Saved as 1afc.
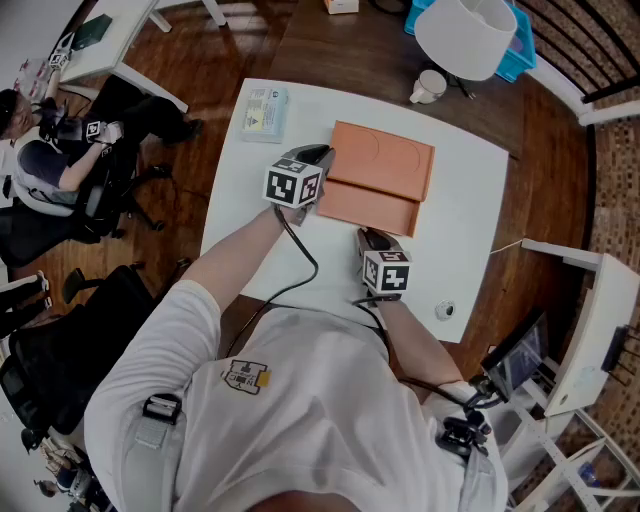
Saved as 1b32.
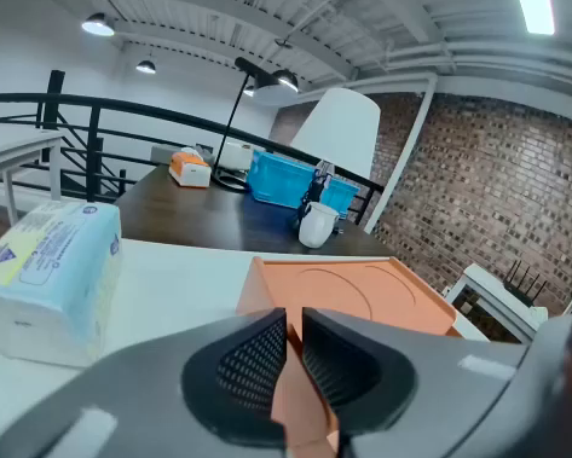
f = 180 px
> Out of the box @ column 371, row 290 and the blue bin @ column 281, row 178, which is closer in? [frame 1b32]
box
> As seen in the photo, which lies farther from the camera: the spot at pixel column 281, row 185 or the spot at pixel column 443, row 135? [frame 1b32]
spot at pixel column 443, row 135
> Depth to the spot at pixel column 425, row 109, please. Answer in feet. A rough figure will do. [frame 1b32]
5
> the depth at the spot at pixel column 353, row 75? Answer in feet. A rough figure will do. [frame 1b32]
9
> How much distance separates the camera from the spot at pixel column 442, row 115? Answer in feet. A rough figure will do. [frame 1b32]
5
